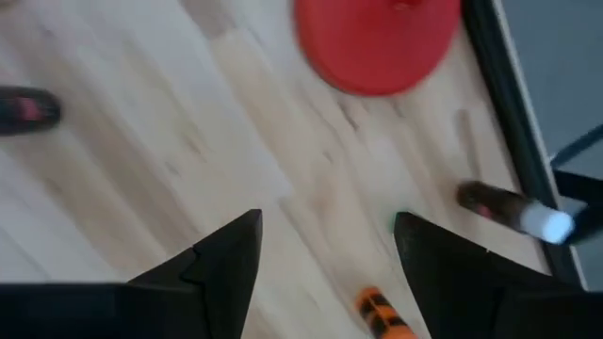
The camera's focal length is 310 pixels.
Is the white cap sitting left or right of the fingertips? Answer in a sentence.
Answer: Measured against the claw, the white cap lies right.
How far in front of the tool tip does the white cap sit along the tool axis, ignoring sideways offset in centimetres? Answer in a sentence.
Answer: Along the tool axis, the white cap sits beyond the tool tip by 12.7cm.
